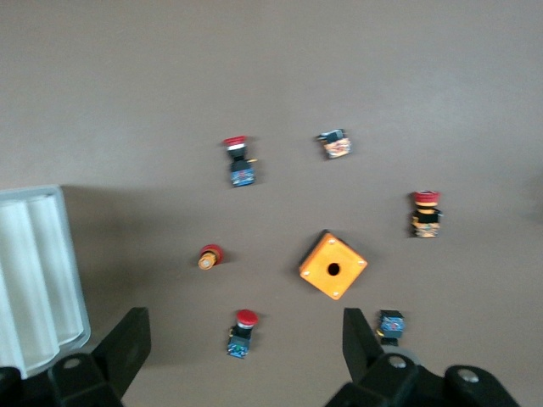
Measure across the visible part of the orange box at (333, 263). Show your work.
Real size ≈ 8.1 cm
Endpoints: (316, 287), (347, 245)
Size in the image = √((347 − 316)² + (287 − 245)²) = 52 px
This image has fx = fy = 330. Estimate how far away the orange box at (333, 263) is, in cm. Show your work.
Distance = focal length × real size ÷ size in the image = 330 × 8.1 ÷ 52 = 51.4 cm
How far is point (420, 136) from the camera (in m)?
0.534
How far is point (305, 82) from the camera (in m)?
0.523
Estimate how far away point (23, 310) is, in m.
0.478
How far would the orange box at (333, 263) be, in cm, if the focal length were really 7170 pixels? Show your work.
Distance = focal length × real size ÷ size in the image = 7170 × 8.1 ÷ 52 = 1116.9 cm
